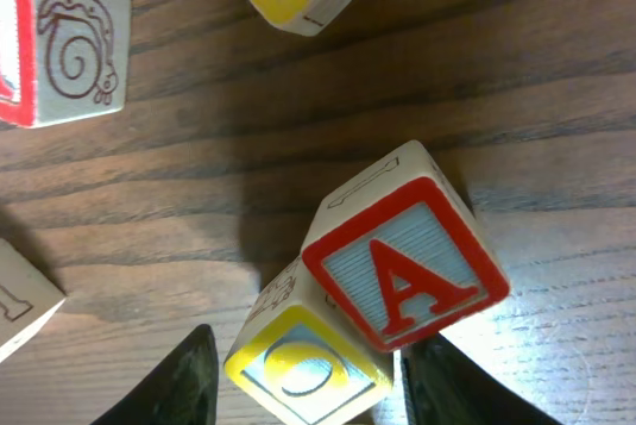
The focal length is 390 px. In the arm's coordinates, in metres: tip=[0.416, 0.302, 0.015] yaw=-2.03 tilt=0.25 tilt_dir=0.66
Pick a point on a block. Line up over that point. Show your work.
Block: pixel (398, 256)
Where the gripper would land: (297, 353)
Offset right in the picture ≈ 0.021 m
Offset up in the picture ≈ 0.033 m
Picture right, in the arm's axes = (cos(yaw), sin(yaw)) = (cos(-2.03), sin(-2.03)) = (-0.443, -0.896)
Picture up, in the arm's axes = (-sin(yaw), cos(yaw)) = (0.896, -0.443)
Move = offset right × picture right + offset up × picture up = 0.021 × (-0.443, -0.896) + 0.033 × (0.896, -0.443) = (0.020, -0.033) m
New position = tip + move = (0.416, 0.302) + (0.020, -0.033) = (0.436, 0.269) m
Distance to move = √(0.020² + (-0.033)²) = 0.039 m
Lined up before the move (within 0.02 m)? 0.039 ≥ 0.02, so no
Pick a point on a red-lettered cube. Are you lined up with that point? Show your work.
Red-lettered cube: pixel (25, 57)
Where the gripper would land: (297, 353)
Offset right in the picture ≈ -0.050 m
Offset up in the picture ≈ 0.068 m
Picture right, in the arm's axes = (cos(yaw), sin(yaw)) = (cos(-2.03), sin(-2.03)) = (-0.443, -0.896)
Picture up, in the arm's axes = (-sin(yaw), cos(yaw)) = (0.896, -0.443)
Move = offset right × picture right + offset up × picture up = -0.050 × (-0.443, -0.896) + 0.068 × (0.896, -0.443) = (0.083, 0.015) m
New position = tip + move = (0.416, 0.302) + (0.083, 0.015) = (0.499, 0.317) m
Distance to move = √(0.083² + 0.015²) = 0.084 m
Lined up (within 0.02 m)? 0.084 ≥ 0.02, so no
